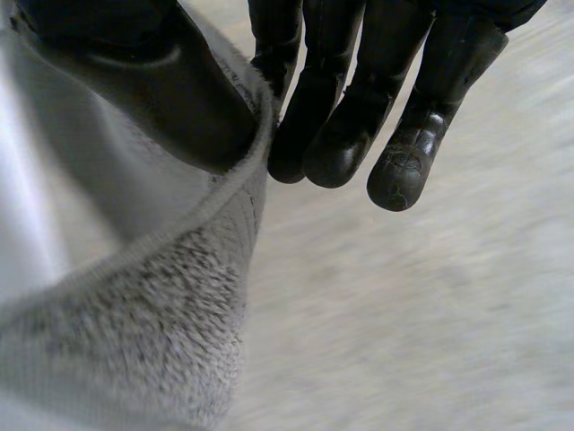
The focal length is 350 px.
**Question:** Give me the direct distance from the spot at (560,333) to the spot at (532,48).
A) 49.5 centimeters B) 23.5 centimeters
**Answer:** A)

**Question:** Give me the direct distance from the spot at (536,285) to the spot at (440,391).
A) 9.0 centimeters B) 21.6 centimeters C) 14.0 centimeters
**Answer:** B)

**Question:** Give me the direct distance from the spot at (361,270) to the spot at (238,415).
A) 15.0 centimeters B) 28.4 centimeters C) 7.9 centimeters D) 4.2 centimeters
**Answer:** B)

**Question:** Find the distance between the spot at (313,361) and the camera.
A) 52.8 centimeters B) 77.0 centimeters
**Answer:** A)

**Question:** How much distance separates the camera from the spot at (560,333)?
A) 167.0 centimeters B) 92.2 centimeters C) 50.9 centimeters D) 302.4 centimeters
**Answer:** C)

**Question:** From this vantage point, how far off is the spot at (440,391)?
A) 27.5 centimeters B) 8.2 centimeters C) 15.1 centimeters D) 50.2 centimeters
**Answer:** D)

